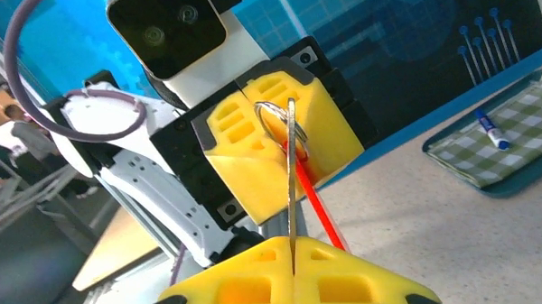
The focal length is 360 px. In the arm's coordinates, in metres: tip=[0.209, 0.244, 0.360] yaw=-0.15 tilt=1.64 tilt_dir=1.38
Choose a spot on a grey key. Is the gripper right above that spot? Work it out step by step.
Grey key: at (292, 194)
Spot straight below the gripper: below the image
Offset right in the image ≈ 0.007 m
Offset up in the image ≈ 0.007 m
Image right, in the arm's axes = (cos(yaw), sin(yaw)) = (cos(-0.15), sin(-0.15)) = (0.989, -0.149)
Image up, in the arm's axes = (-sin(yaw), cos(yaw)) = (0.149, 0.989)
Move = offset right · image right + offset up · image up = 0.007 · (0.989, -0.149) + 0.007 · (0.149, 0.989) = (0.008, 0.006) m
Target = tip + move = (0.209, 0.244) + (0.008, 0.006) = (0.217, 0.250) m
Distance to move = √(0.008² + 0.006²) = 0.010 m
Lined up (within 0.02 m)? 0.010 < 0.02, so yes
